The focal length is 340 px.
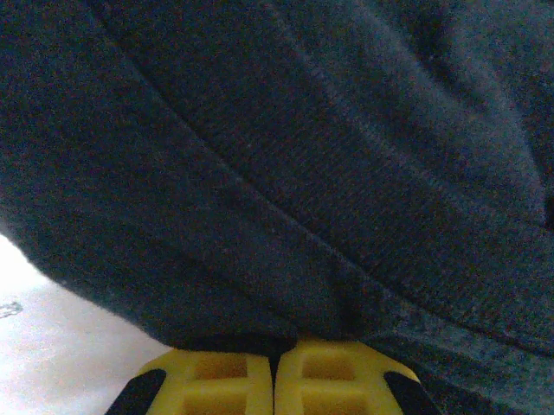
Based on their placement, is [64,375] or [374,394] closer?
[374,394]

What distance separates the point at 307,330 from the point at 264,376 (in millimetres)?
20

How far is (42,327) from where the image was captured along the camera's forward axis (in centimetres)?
8.2

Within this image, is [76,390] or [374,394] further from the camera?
[76,390]

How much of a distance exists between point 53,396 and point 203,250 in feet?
0.190

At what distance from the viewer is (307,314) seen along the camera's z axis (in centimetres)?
7.7

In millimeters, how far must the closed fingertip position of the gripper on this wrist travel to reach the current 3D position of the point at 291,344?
22

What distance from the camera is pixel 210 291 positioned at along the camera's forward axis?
73 millimetres

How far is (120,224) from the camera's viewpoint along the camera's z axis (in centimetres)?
7.1

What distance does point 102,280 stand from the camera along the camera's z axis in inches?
2.77

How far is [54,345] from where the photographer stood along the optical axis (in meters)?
0.083

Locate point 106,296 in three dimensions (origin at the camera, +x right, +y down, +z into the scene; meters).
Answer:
(-0.035, 0.018, 0.071)

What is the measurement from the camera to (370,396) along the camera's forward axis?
57 mm

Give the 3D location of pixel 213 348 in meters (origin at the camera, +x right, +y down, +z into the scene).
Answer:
(-0.012, 0.029, 0.071)

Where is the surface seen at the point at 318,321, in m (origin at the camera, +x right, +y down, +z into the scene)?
(0.011, 0.025, 0.078)

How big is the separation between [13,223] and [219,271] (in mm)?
42

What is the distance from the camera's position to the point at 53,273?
69 millimetres

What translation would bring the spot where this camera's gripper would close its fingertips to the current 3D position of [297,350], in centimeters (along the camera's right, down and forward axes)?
(0.5, -0.5, -2.2)

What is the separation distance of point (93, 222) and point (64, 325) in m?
0.032

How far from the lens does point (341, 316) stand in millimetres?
80

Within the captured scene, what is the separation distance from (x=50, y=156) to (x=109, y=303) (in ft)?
0.106
